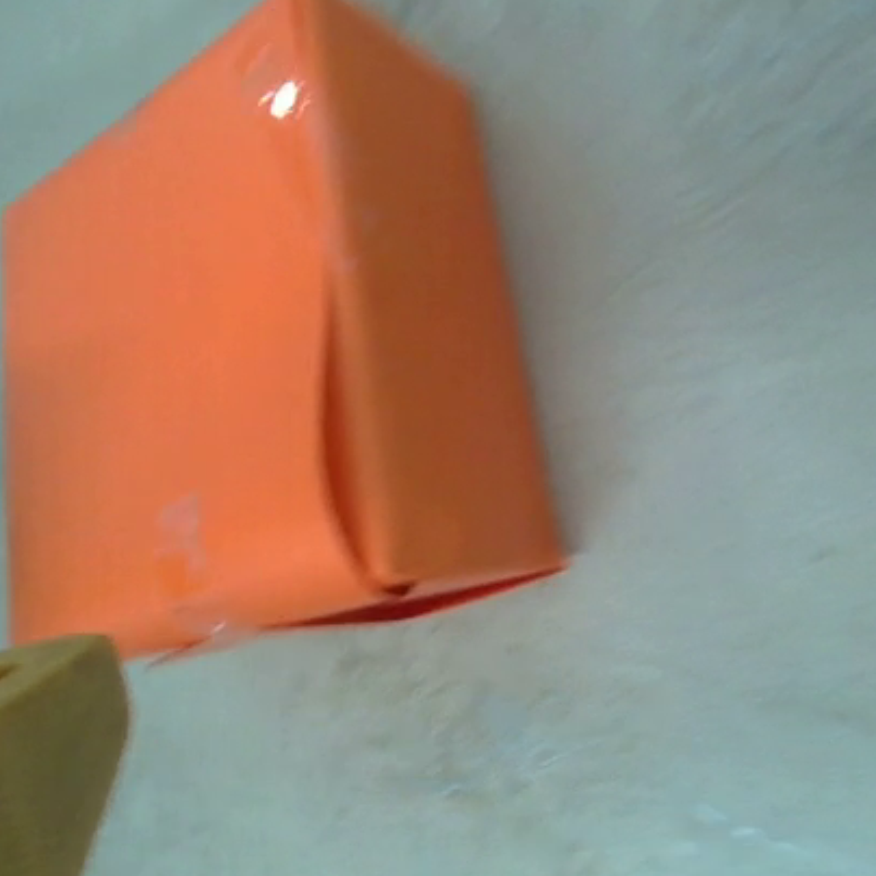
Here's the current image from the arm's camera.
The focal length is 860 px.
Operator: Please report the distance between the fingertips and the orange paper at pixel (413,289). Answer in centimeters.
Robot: ~13 centimeters
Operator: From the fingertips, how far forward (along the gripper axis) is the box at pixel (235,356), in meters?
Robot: ~0.11 meters
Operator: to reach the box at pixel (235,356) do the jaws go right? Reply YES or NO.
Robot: NO
